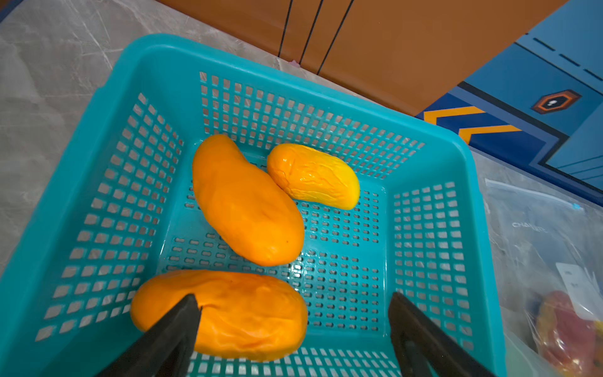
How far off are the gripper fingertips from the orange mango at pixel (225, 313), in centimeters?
9.8cm
